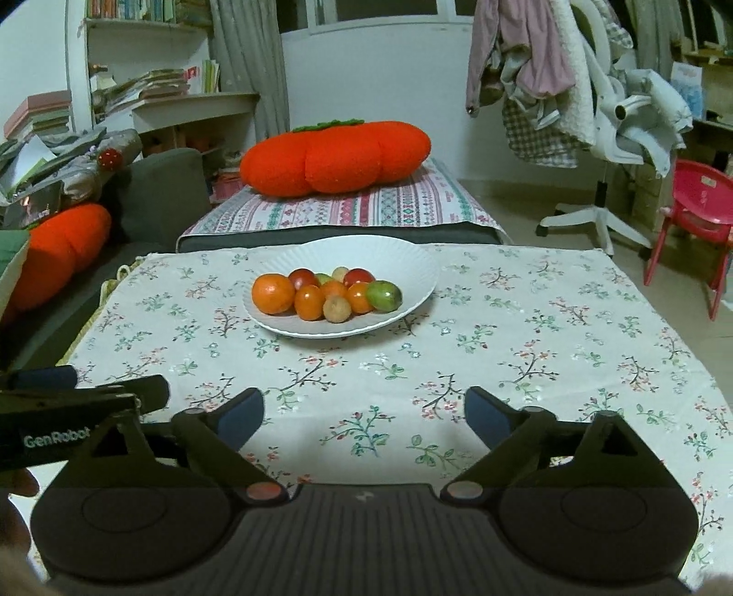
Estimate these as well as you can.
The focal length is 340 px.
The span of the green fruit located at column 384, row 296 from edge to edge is 0.034 m.
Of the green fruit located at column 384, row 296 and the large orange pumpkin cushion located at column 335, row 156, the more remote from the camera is the large orange pumpkin cushion.
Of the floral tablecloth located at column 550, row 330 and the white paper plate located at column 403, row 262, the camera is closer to the floral tablecloth.
